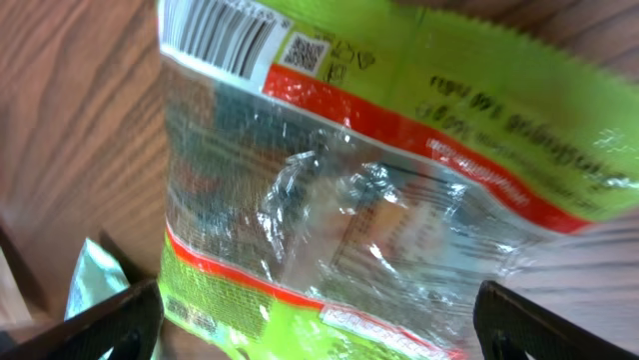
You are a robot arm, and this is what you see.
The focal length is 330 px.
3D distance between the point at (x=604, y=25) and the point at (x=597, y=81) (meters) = 0.013
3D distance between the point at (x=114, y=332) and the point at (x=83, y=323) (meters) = 0.009
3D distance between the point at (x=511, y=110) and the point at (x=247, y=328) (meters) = 0.124
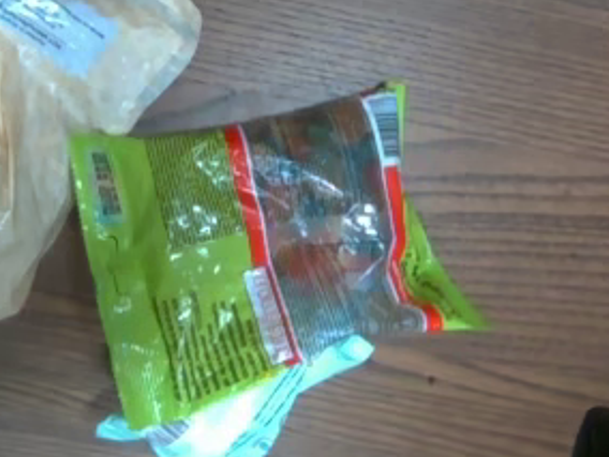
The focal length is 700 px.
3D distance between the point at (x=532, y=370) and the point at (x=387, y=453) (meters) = 0.095
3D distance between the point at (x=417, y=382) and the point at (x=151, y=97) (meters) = 0.215
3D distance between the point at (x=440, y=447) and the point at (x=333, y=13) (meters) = 0.248
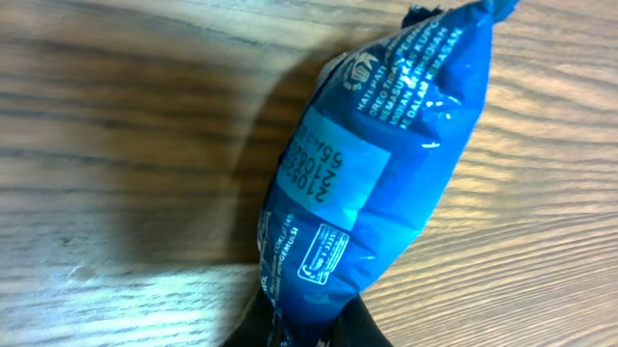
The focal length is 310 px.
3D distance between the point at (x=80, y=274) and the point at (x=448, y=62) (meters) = 0.102
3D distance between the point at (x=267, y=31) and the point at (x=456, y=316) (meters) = 0.155
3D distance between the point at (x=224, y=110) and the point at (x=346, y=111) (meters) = 0.038
